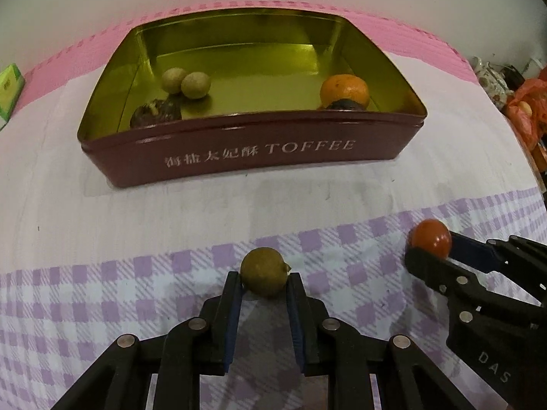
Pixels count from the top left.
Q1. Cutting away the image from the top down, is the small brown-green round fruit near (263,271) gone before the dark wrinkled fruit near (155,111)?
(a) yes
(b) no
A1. (b)

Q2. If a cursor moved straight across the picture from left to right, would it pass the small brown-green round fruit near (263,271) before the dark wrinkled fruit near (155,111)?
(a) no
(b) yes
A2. (a)

